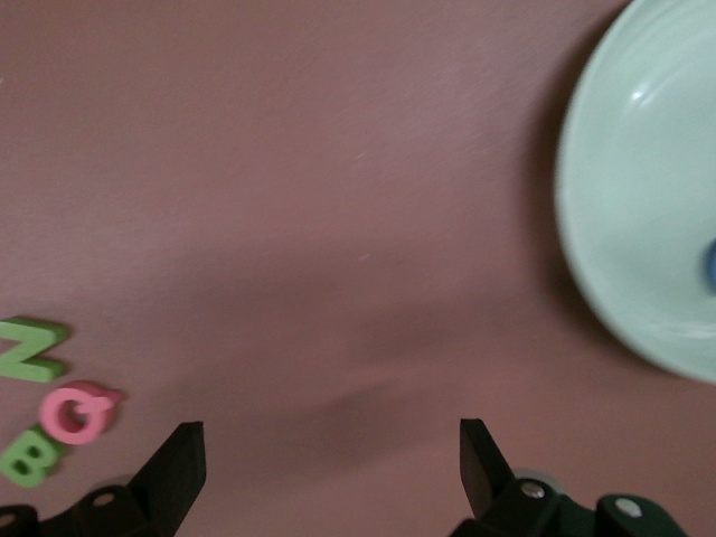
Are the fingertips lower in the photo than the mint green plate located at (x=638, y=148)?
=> yes
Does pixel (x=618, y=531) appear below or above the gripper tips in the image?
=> below
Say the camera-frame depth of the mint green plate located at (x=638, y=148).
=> around 20 cm
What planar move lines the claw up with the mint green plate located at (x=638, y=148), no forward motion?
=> 14 cm right and 11 cm up
